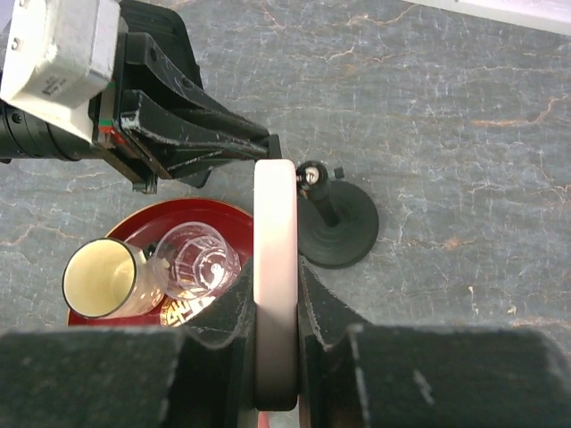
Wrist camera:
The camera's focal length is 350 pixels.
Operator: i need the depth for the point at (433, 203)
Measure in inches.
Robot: 17.3 inches
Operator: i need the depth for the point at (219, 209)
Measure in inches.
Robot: 18.2 inches
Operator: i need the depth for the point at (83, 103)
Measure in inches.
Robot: 6.9 inches
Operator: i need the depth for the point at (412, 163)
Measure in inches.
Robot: 18.0 inches
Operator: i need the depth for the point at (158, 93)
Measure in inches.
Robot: 8.6 inches
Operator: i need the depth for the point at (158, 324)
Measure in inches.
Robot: 17.5 inches
